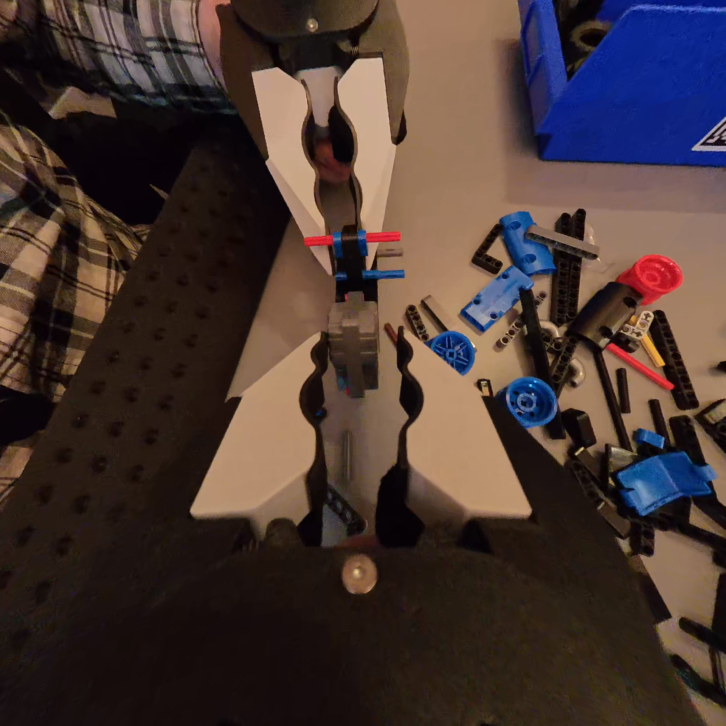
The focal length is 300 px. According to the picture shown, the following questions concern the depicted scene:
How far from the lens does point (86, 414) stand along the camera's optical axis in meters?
0.189

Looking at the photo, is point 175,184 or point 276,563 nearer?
point 276,563

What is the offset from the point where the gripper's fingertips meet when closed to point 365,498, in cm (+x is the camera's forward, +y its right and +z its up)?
(3.7, 0.1, -9.9)

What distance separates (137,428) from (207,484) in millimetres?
158

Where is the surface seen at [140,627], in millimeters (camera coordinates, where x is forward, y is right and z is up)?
(43, -32, -38)

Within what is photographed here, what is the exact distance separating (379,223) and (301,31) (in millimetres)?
94

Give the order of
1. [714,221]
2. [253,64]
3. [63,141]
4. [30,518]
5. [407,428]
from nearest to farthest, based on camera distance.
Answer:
[407,428]
[253,64]
[30,518]
[714,221]
[63,141]

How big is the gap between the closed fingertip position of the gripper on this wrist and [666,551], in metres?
0.216

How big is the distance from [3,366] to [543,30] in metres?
0.454

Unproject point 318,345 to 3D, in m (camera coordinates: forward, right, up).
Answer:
(0.121, -0.018, 0.007)

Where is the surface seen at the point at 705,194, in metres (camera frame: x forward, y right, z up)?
(0.259, 0.291, 0.143)

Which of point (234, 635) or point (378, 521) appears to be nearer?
point (234, 635)

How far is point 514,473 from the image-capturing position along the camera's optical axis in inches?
2.77

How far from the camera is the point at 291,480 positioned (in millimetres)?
68

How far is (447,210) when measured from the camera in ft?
0.853

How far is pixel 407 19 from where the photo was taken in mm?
348

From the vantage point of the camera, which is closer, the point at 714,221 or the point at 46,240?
the point at 46,240

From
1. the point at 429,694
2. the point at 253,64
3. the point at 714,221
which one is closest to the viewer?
the point at 429,694

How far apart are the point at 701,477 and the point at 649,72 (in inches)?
10.17

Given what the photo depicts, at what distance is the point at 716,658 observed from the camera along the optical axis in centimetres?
15.8

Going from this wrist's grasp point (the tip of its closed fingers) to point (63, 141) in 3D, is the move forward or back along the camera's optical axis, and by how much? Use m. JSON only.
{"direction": "forward", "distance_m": 0.225}

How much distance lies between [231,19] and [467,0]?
0.384 metres

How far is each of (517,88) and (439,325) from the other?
0.280 meters

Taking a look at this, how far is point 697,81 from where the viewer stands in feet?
0.674

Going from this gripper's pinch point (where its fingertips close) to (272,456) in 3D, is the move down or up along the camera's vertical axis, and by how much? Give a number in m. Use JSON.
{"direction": "down", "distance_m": 0.037}

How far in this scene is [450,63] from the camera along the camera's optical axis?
0.322 m

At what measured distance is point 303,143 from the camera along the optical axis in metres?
0.155
